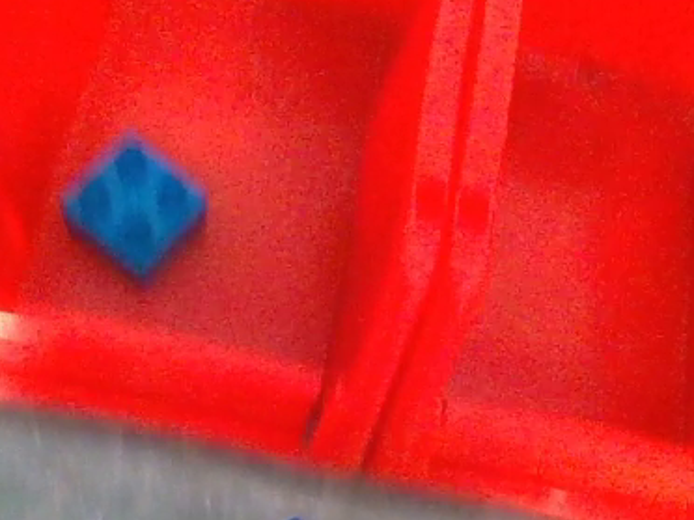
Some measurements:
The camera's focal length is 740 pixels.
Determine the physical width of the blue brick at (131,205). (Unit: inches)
1.3 inches
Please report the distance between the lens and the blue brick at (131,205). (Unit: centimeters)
21.5 centimeters
